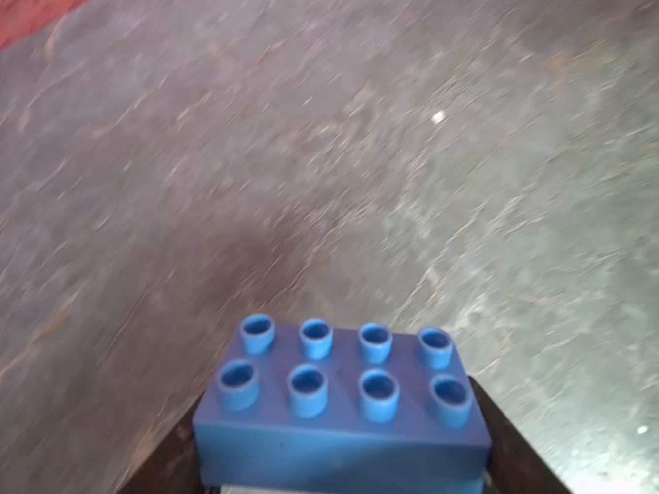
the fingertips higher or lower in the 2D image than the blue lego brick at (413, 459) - higher
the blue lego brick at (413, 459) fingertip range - 3.0 cm
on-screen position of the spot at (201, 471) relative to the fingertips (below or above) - below
